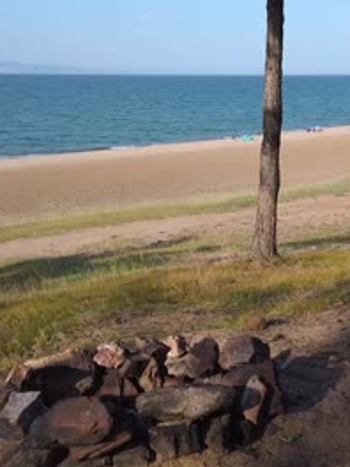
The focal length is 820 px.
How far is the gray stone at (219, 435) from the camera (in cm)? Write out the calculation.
Edges: (220, 414), (220, 452)
True span ≈ 21.1 cm
Span in the image = 452 - 414 = 38 px
Distance = focal length × true span / span in the image = 820 × 21.1 / 38 = 455.3 cm
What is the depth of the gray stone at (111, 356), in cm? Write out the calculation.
Edges: (94, 355), (129, 355)
True span ≈ 22.3 cm
Span in the image = 129 - 94 = 35 px
Distance = focal length × true span / span in the image = 820 × 22.3 / 35 = 522.5 cm
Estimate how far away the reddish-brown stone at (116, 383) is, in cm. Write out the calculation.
Edges: (98, 387), (139, 392)
True span ≈ 25.5 cm
Span in the image = √((139 - 98)² + (392 - 387)²) = 41 px
Distance = focal length × true span / span in the image = 820 × 25.5 / 41 = 510.0 cm
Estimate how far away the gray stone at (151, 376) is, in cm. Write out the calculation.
Edges: (151, 356), (151, 391)
True span ≈ 21.8 cm
Span in the image = 391 - 356 = 35 px
Distance = focal length × true span / span in the image = 820 × 21.8 / 35 = 510.7 cm
